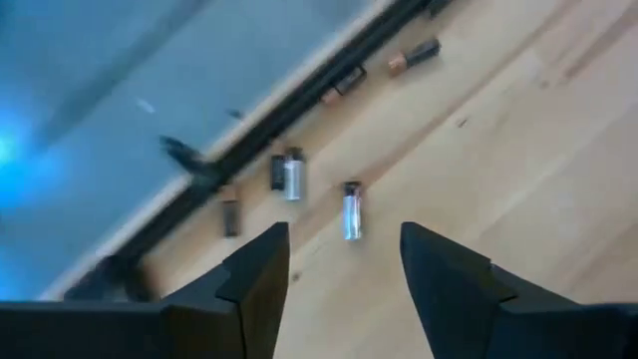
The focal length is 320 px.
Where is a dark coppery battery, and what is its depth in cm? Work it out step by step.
Pixel: (409, 59)
Endpoints: (389, 68), (440, 43)
Apparent size = √((440 − 389)² + (68 − 43)²) = 57 px
Physical size ≈ 4.9 cm
Depth = focal length × physical size / apparent size = 320 × 4.9 / 57 = 27.5 cm
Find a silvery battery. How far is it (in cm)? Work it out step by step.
Pixel: (353, 233)
Endpoints: (352, 181), (352, 239)
Apparent size = 239 − 181 = 58 px
Physical size ≈ 4.9 cm
Depth = focal length × physical size / apparent size = 320 × 4.9 / 58 = 27.0 cm
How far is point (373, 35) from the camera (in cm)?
30.1
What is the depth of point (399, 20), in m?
0.304
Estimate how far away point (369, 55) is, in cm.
30.8
